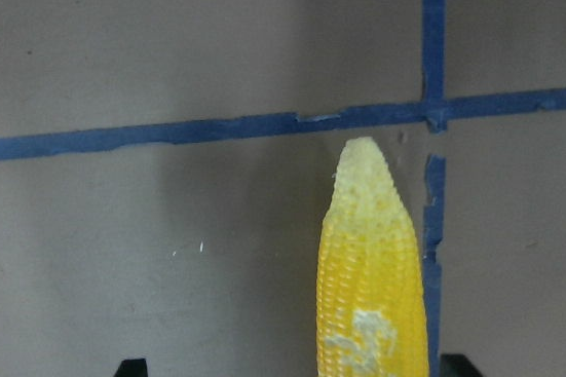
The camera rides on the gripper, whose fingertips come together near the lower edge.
Relative to where the gripper currently aims, the corn at pixel [371, 339] lies 2.6 cm right and 1.2 cm up.
